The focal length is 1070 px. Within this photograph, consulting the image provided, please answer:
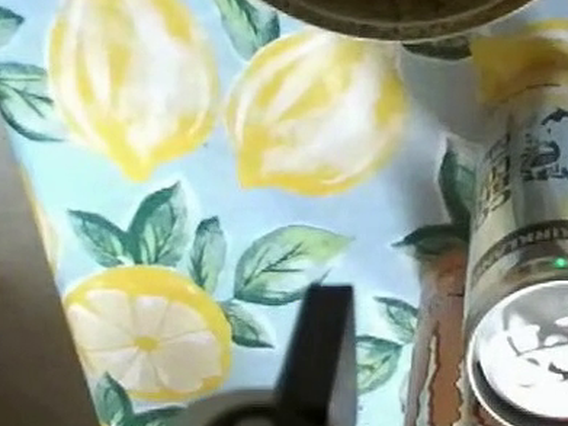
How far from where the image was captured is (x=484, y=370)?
11.42 inches

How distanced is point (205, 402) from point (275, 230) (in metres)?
0.103

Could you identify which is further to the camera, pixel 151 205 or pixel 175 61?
pixel 151 205

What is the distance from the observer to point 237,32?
1.377ft

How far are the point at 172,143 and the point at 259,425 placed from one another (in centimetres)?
34.0

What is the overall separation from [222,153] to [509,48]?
0.126 meters

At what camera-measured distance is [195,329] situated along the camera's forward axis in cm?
49.5

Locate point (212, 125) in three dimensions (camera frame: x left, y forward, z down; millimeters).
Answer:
(28, 442, -36)

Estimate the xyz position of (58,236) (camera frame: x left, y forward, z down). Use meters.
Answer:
(0.096, 0.483, 0.010)

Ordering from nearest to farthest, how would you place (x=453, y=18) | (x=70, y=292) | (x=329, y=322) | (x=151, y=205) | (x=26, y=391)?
(x=329, y=322) < (x=453, y=18) < (x=151, y=205) < (x=70, y=292) < (x=26, y=391)

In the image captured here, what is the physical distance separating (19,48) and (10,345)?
1152 millimetres

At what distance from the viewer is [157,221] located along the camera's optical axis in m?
0.470

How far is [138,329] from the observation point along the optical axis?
19.72 inches

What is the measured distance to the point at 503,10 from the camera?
337mm

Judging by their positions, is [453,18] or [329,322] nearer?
[329,322]

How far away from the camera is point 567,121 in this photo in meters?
0.352

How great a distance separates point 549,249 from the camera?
0.281 metres

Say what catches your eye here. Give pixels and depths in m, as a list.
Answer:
- upright silver metal can [565,237]: 0.285 m
- lemon-print-covered table [307,108]: 0.430 m
- reddish-brown can [440,420]: 0.348 m
